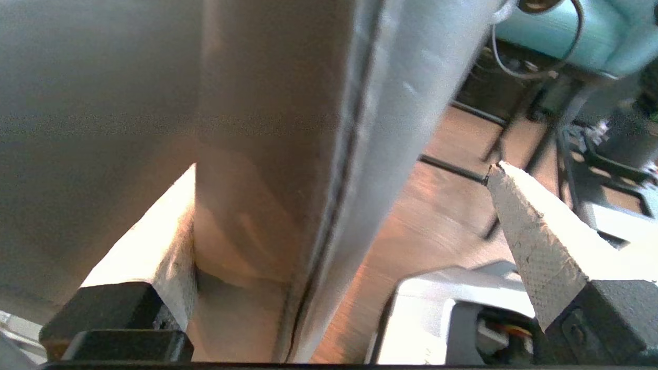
pixel (x=362, y=310) distance from lens - 80.9 centimetres
pixel (x=393, y=258) camera range - 93.2 centimetres
d(pixel (x=429, y=213), pixel (x=588, y=47)) - 60.1 centimetres
nearest to cam (pixel (x=588, y=47)|pixel (x=410, y=264)) - pixel (x=588, y=47)
